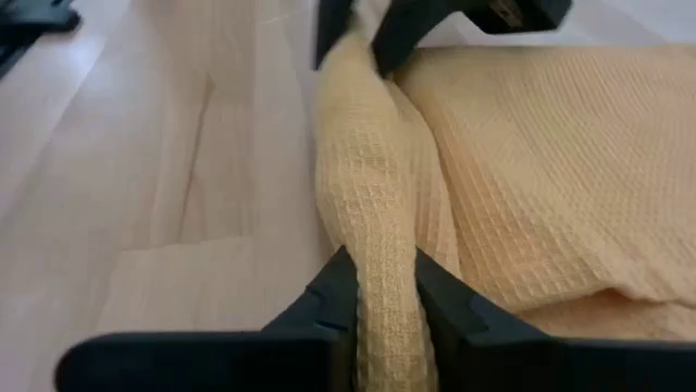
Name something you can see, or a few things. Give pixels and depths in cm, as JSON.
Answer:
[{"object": "roll", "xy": [370, 196], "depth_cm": 9.8}]

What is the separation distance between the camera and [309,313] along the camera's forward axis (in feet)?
0.212

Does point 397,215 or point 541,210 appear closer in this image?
point 397,215

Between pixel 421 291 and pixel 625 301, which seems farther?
pixel 625 301

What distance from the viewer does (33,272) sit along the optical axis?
0.109 meters

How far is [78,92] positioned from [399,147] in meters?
0.154

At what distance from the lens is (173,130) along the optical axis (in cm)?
14.9

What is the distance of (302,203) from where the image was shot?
0.126m

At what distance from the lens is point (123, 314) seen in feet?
0.335

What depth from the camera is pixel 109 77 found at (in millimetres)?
171

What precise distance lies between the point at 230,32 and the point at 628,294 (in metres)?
0.218

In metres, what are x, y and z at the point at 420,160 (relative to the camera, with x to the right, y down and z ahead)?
(0.026, -0.014, 0.131)

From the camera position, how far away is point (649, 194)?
5.36 inches

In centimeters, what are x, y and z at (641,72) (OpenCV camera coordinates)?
(15.1, -6.5, 18.1)

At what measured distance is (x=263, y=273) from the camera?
11.0 cm

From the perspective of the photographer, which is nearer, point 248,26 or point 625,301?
point 625,301

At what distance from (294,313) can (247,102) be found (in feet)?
0.396

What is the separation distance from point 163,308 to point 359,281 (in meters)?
0.063
